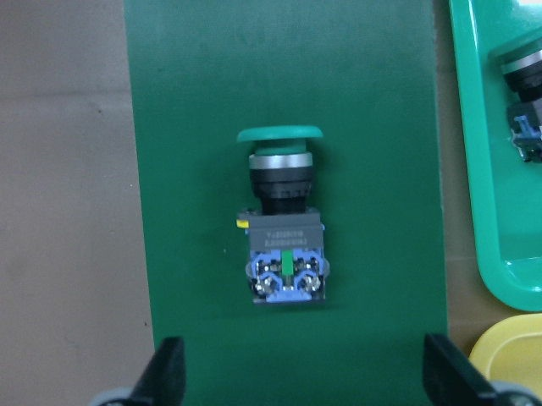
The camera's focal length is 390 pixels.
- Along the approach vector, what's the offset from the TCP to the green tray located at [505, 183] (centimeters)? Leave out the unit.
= 10.8
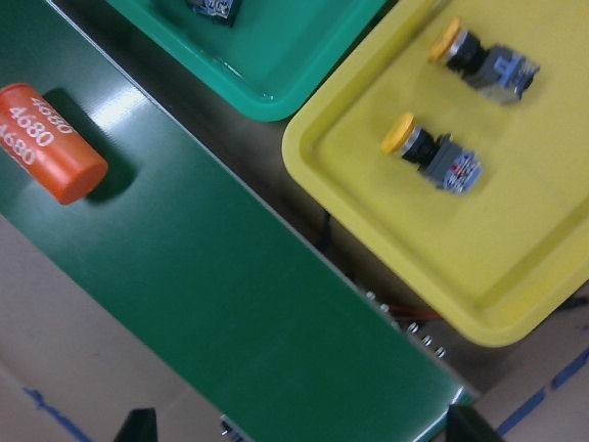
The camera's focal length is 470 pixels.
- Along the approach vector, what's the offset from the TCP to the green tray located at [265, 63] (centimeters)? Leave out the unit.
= 26.6
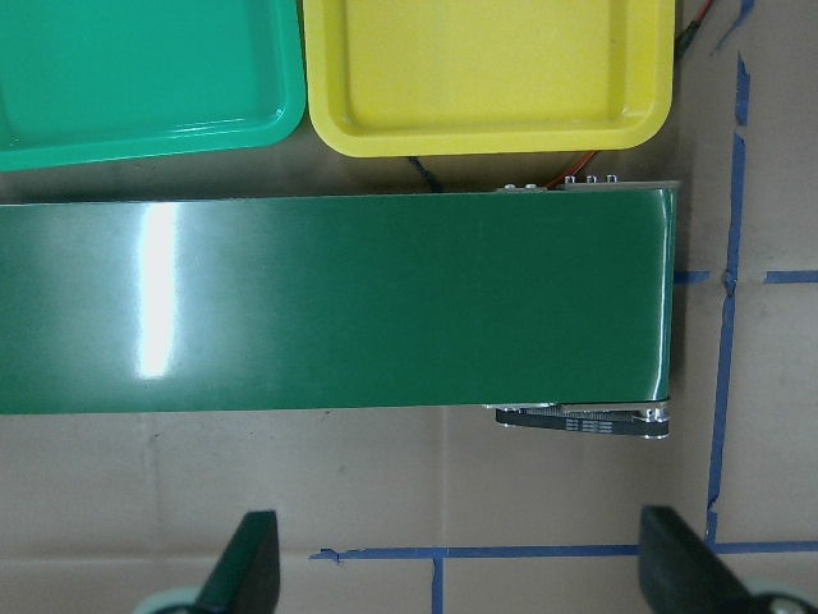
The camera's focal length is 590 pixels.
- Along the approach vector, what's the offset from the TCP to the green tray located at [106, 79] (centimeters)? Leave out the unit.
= 31.2
